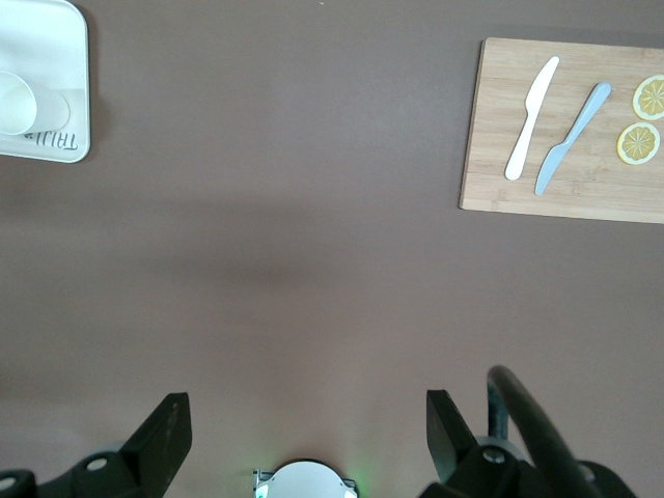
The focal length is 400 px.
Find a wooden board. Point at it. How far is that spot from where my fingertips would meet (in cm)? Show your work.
Where the fingertips would meet: pixel (308, 396), depth ≈ 16.4 cm
Wooden board: pixel (564, 126), depth ≈ 57.2 cm
Forward = object depth - fingertip depth = 57.2 - 16.4 = 40.8 cm
Right of the fingertips ≈ 34.2 cm
Down from the fingertips ≈ -23.9 cm
Total distance = sqrt(forward^2 + right^2 + down^2) = sqrt(40.8^2 + 34.2^2 + (-23.9)^2) = 58.4 cm
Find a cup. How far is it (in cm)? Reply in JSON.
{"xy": [21, 103], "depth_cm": 55.1}
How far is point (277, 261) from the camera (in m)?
0.638
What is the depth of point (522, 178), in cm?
59.2
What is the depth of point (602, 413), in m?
0.694
